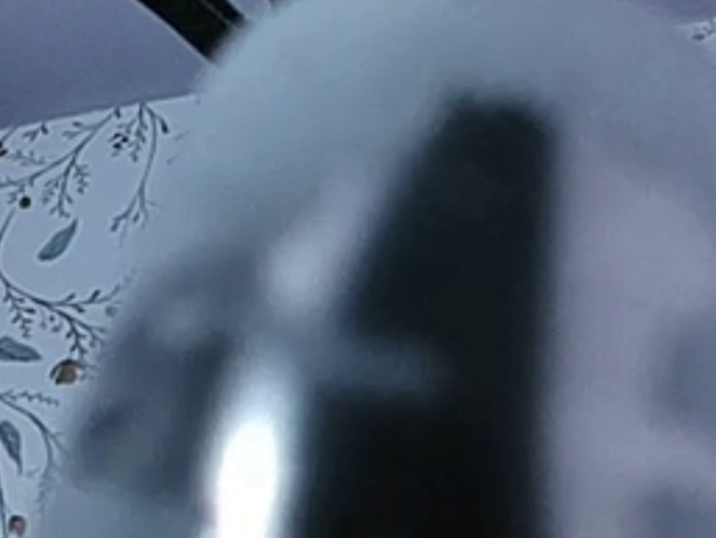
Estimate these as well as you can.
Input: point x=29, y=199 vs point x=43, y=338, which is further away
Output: Point x=29, y=199
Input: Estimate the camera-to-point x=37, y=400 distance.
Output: About 32.8 centimeters
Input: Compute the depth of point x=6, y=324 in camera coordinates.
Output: About 35.5 centimeters
